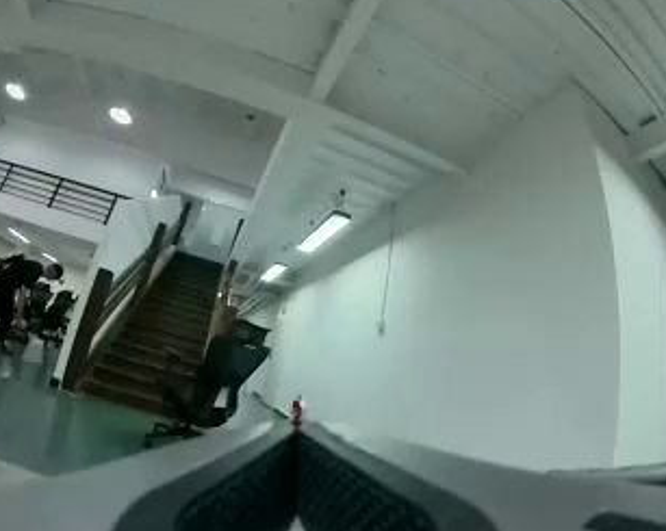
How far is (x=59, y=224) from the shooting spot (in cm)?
483.1

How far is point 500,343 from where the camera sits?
1.705 metres

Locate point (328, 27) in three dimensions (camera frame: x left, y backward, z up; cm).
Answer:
(0.2, -158.6, 132.8)

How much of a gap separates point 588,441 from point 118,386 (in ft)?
12.300

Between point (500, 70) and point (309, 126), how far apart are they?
1231 mm

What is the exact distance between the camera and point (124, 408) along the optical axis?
2.601 m

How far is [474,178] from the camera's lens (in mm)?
2256

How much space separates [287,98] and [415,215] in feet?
4.982

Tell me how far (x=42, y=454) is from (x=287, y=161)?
8.321ft

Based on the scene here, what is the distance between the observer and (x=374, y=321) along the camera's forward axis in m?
2.985

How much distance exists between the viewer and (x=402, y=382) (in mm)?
2369

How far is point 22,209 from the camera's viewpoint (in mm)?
4564

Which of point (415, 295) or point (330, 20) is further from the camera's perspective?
point (415, 295)

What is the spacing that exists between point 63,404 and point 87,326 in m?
0.817

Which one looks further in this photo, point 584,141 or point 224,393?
point 224,393

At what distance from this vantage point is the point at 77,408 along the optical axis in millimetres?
2082

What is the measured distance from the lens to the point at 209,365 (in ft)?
6.635

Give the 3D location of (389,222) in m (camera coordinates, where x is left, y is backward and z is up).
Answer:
(-0.565, -3.240, 0.432)

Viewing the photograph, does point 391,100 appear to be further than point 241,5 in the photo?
Yes

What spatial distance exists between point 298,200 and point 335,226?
597 mm

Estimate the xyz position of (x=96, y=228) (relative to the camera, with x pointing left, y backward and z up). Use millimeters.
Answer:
(4341, -5132, 689)
